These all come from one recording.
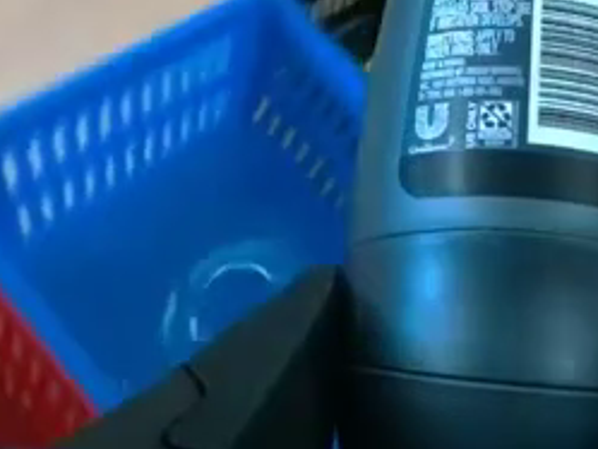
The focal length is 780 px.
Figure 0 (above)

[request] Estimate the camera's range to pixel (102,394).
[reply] approx. 185 millimeters
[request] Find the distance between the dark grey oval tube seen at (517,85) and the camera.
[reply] approx. 87 millimeters
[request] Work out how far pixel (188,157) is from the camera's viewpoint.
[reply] approx. 268 millimeters
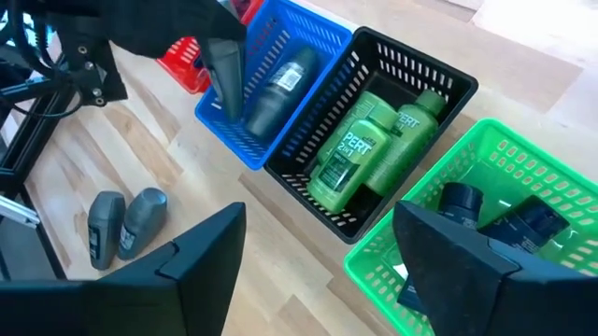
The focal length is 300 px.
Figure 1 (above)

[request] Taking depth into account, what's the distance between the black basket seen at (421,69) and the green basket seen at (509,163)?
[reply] approx. 99 millimeters
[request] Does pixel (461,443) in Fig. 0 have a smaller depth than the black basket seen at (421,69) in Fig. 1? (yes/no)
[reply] yes
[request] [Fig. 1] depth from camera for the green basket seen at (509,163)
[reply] approx. 225 millimeters
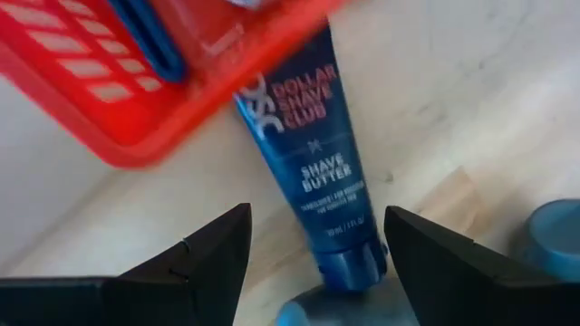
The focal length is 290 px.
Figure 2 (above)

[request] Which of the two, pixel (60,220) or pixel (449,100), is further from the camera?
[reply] pixel (449,100)
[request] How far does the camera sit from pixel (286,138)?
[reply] approx. 107 millimeters
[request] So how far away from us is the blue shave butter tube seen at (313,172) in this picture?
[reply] approx. 106 millimeters
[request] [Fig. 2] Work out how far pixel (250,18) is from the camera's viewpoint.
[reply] approx. 104 millimeters
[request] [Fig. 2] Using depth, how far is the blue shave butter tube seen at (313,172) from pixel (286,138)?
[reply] approx. 16 millimeters
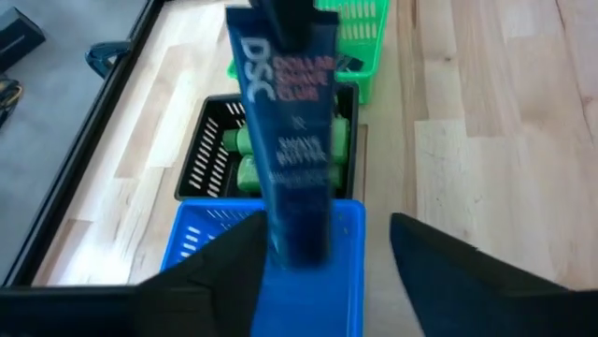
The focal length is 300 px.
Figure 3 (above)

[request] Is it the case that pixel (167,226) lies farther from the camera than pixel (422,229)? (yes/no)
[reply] yes
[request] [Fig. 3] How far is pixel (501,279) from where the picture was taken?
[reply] approx. 61 millimeters
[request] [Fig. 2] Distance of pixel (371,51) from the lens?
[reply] approx. 121 millimeters
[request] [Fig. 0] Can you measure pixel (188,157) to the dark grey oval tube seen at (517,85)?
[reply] approx. 191 millimeters
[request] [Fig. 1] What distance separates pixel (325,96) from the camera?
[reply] approx. 283 millimeters
